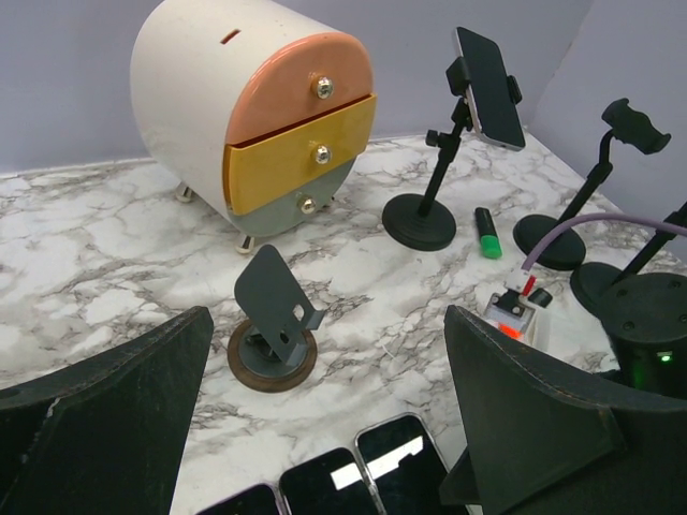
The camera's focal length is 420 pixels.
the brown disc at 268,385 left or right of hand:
left
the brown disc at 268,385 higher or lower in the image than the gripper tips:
lower
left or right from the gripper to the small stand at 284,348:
left
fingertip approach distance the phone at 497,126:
30.8 centimetres
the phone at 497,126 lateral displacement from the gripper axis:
right: 16.4 centimetres
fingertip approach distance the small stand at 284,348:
10.5 centimetres
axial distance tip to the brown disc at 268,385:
9.3 centimetres
